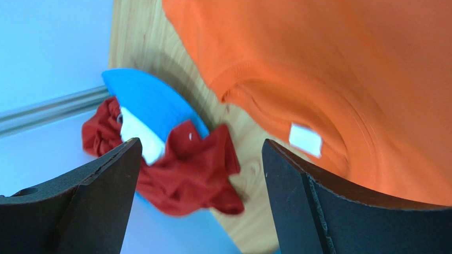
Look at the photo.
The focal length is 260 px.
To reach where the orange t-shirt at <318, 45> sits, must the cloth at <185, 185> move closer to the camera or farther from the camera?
closer
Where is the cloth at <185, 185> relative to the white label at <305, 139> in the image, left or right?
left
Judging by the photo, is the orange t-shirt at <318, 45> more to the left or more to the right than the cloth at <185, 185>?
right
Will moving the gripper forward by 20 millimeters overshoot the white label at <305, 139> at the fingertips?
nope
